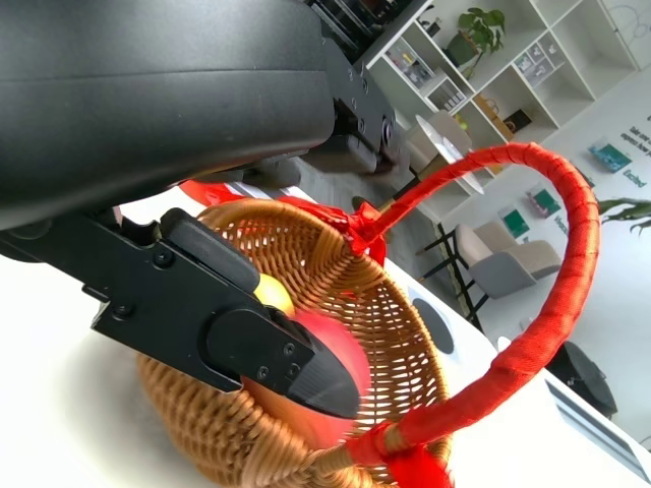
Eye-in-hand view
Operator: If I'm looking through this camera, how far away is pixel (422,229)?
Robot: 372.9 cm
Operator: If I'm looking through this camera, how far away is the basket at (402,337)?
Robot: 29.6 cm
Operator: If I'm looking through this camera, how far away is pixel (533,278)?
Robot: 255.5 cm
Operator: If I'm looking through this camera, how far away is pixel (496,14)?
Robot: 312.9 cm
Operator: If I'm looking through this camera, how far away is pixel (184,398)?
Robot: 15.9 cm
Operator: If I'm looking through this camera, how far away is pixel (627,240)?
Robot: 256.3 cm
